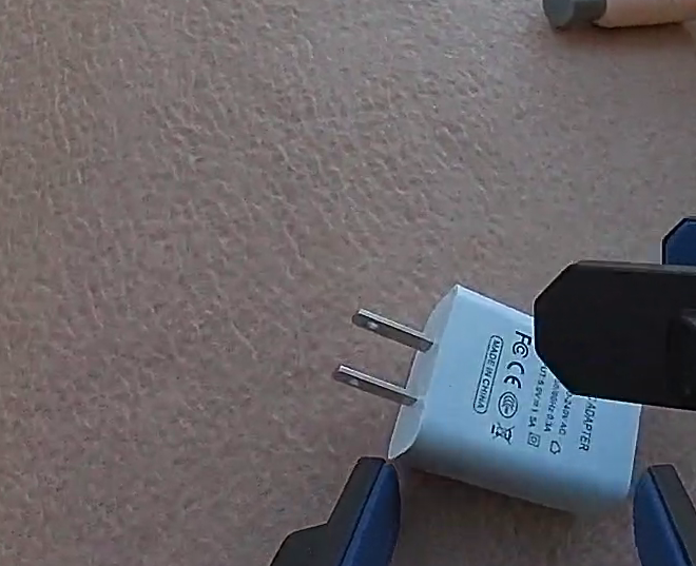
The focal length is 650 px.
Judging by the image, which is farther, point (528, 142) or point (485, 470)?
point (528, 142)

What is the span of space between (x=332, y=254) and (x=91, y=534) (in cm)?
8.2

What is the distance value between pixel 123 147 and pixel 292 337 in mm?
63

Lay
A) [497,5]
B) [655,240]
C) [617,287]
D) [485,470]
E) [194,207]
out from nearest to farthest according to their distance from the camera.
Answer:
[617,287], [485,470], [194,207], [655,240], [497,5]

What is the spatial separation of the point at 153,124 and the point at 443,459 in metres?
0.105

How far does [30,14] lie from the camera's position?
0.160 metres

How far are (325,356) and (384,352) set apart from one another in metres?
0.013

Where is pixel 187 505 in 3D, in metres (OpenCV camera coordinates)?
(-0.034, 0.043, 0.123)

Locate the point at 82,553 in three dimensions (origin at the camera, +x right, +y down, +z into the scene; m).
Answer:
(-0.056, 0.052, 0.115)

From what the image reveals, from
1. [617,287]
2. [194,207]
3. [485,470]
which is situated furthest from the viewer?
[194,207]

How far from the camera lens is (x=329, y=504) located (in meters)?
0.128

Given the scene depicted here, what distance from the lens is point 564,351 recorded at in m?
0.085

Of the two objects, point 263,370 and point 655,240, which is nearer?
point 263,370

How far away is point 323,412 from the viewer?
0.445ft

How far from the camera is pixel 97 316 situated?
134mm

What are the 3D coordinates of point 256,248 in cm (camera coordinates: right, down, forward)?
(-2.1, -0.8, 14.7)

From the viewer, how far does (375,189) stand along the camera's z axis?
0.523ft

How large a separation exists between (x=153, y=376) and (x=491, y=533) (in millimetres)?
79

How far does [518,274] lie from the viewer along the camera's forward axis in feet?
0.518

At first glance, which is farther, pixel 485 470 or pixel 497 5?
pixel 497 5

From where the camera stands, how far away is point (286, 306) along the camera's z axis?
0.143m

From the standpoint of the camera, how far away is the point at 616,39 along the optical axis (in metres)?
0.204

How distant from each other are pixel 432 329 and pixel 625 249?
0.237 feet
